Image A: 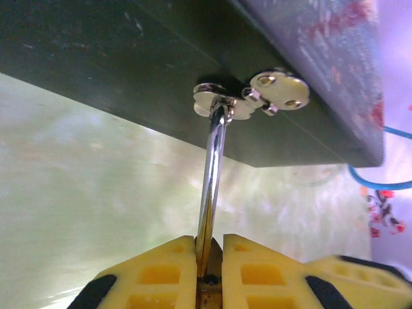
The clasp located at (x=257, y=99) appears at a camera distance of 7.1 centimetres.
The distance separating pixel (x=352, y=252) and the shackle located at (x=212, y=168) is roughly 42.2 centimetres.
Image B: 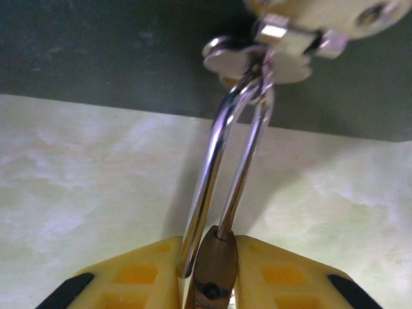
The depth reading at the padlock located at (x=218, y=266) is 7.4 centimetres.
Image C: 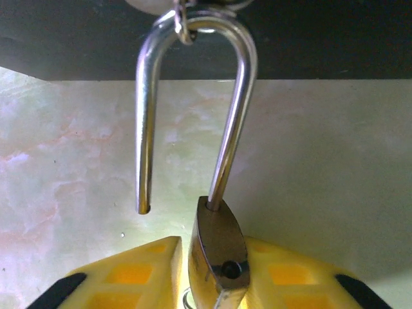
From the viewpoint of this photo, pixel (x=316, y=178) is 8.6 centimetres away.
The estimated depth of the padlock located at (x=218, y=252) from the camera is 7.0 centimetres.
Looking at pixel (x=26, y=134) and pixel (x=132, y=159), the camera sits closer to pixel (x=132, y=159).
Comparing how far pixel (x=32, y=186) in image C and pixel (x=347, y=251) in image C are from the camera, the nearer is pixel (x=347, y=251) in image C.
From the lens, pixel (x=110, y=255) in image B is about 9.4 centimetres away.
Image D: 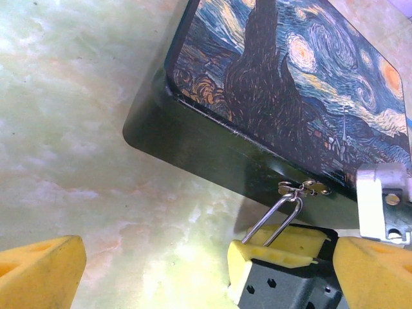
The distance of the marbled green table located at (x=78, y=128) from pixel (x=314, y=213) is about 20.5 centimetres.
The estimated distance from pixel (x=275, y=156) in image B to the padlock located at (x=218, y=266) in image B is 5.9 centimetres.
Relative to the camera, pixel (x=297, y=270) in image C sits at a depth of 7.0 centimetres.
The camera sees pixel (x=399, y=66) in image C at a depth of 7.0 centimetres.
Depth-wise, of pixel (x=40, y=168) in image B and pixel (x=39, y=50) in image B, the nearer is pixel (x=39, y=50) in image B.
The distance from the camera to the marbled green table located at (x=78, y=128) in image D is 17.2 centimetres.
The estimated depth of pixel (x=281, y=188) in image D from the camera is 18.4 centimetres.
